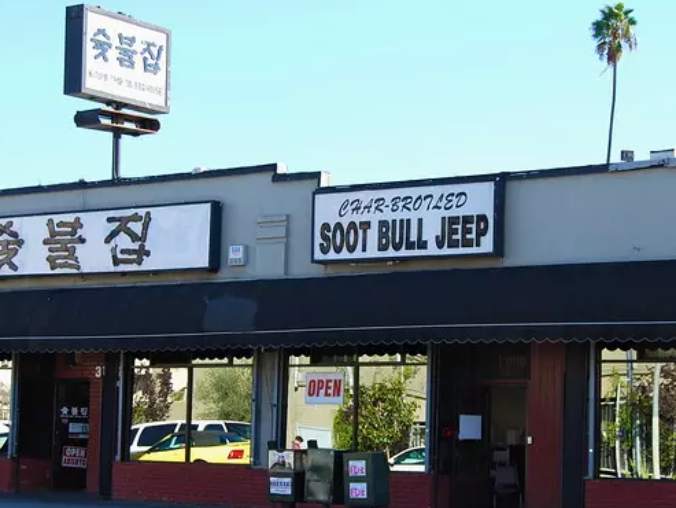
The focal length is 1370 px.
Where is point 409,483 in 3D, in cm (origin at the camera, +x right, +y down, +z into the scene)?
(113, 363, 2162)

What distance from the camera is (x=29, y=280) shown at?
25961 millimetres

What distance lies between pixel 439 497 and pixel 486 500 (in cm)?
141

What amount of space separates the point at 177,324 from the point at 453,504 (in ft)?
18.0

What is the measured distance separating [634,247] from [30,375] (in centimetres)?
1272

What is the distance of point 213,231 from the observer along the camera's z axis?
933 inches

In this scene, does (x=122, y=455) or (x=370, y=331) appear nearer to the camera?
(x=370, y=331)

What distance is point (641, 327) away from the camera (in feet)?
61.0

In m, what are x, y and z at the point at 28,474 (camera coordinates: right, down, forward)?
(-6.08, 4.32, 26.82)

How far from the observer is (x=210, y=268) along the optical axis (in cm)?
2360

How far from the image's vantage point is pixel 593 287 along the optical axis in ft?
63.4

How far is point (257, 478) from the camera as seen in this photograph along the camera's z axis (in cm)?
2309

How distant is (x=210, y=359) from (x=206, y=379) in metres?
0.37

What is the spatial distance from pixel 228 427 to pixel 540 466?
18.4 feet

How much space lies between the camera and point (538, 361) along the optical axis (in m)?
21.5

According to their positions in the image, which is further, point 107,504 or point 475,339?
point 107,504

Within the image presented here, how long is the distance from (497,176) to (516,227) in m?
0.83

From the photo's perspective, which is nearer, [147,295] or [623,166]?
[623,166]

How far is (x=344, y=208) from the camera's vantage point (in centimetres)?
2230

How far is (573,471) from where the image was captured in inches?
797

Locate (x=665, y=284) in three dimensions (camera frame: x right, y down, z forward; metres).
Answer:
(4.47, 0.42, 18.70)
